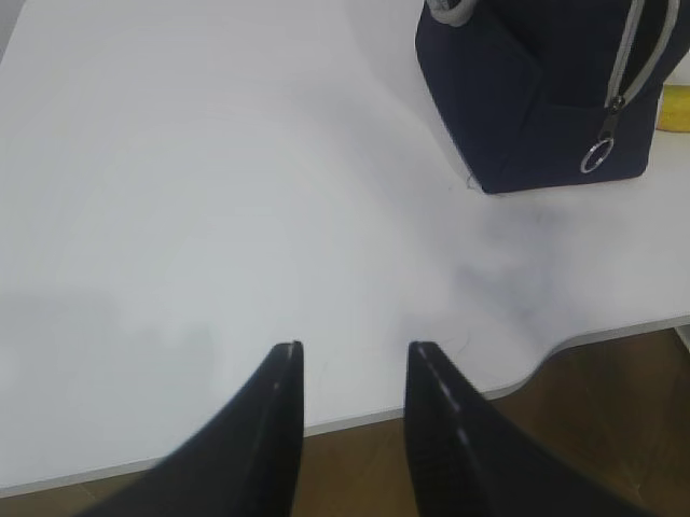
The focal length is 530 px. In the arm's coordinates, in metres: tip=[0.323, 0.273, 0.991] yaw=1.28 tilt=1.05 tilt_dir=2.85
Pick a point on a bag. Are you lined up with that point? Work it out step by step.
Bag: at (544, 86)
Where the gripper would land if lowered straight down: below the image
Gap right in the image ≈ 0.136 m
Gap up in the image ≈ 0.272 m
Image right, in the arm's axes = (cos(yaw), sin(yaw)) = (cos(1.28), sin(1.28)) = (0.287, 0.958)
Image up, in the arm's axes = (-sin(yaw), cos(yaw)) = (-0.958, 0.287)
Move = gap right * image right + gap up * image up = 0.136 * (0.287, 0.958) + 0.272 * (-0.958, 0.287) = (-0.222, 0.208) m
New position = tip + move = (0.323, 0.273) + (-0.222, 0.208) = (0.101, 0.481) m
Length of the move = sqrt((-0.222)^2 + 0.208^2) = 0.304 m
Lined up (within 0.02 m)? 0.304 >= 0.02, so no
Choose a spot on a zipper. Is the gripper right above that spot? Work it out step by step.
Zipper: at (619, 99)
Where the gripper would land if lowered straight down: below the image
Gap right in the image ≈ 0.195 m
Gap up in the image ≈ 0.276 m
Image right, in the arm's axes = (cos(yaw), sin(yaw)) = (cos(1.28), sin(1.28)) = (0.287, 0.958)
Image up, in the arm's axes = (-sin(yaw), cos(yaw)) = (-0.958, 0.287)
Move = gap right * image right + gap up * image up = 0.195 * (0.287, 0.958) + 0.276 * (-0.958, 0.287) = (-0.208, 0.266) m
New position = tip + move = (0.323, 0.273) + (-0.208, 0.266) = (0.115, 0.539) m
Length of the move = sqrt((-0.208)^2 + 0.266^2) = 0.338 m
Lined up (within 0.02 m)? 0.338 >= 0.02, so no
